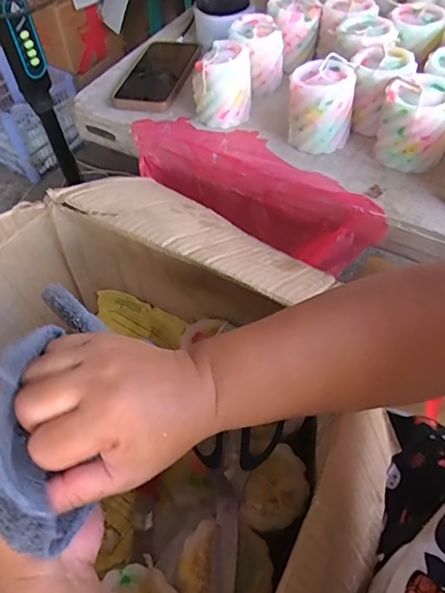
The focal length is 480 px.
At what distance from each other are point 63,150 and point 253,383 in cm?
109.1

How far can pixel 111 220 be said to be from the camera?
1.455 feet

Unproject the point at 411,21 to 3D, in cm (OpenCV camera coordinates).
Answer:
(22.6, -32.9, 58.3)

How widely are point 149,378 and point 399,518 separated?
38.7 cm

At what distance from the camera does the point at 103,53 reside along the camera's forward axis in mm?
1704

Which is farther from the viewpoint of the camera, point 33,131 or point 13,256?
point 33,131

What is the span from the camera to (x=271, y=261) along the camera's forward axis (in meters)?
0.473

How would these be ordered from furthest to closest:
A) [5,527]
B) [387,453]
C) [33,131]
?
1. [33,131]
2. [387,453]
3. [5,527]

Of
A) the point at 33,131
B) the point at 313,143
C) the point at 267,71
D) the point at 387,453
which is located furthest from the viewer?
the point at 33,131

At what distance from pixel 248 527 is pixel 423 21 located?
1.919 ft

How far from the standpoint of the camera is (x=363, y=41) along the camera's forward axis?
0.547 meters

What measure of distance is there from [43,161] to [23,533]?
67.60 inches

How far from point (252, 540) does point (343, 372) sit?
6.30 inches

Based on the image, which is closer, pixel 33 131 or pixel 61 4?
pixel 61 4

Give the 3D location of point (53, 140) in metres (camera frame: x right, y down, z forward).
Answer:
(-0.412, -0.381, 1.163)

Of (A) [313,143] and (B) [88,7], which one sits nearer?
(A) [313,143]

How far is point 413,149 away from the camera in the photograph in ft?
1.604

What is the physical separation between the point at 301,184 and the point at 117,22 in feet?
4.842

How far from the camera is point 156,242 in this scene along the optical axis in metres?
0.425

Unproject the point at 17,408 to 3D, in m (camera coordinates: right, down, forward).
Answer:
(-0.103, 0.056, 0.238)

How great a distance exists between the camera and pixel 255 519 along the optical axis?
14.40 inches

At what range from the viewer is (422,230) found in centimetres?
47.2

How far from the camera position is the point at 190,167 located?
0.590 meters
